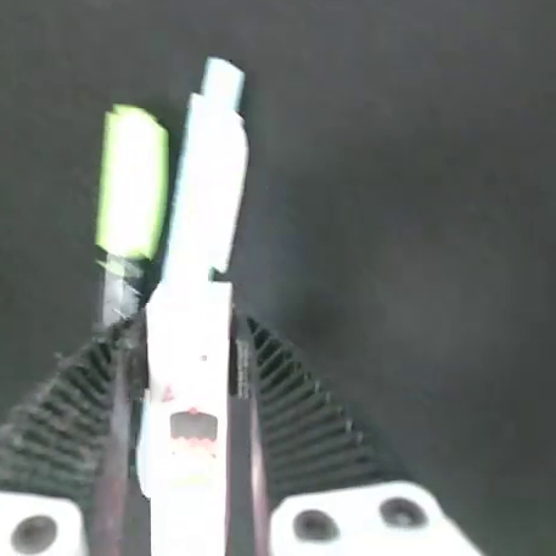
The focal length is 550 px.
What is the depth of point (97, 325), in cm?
17.9
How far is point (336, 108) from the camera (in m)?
0.16
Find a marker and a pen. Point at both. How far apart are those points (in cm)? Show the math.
Marker: pixel (132, 179), depth ≈ 15.5 cm
Pen: pixel (205, 191), depth ≈ 15.9 cm
Difference in the image plane ≈ 2.1 cm
Depth difference = 15.9 − 15.5 = 0.4 cm
Total distance = √(difference in the image plane² + depth difference²) = √(2.1² + 0.4²) = 2.1 cm
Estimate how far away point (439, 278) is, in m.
0.17
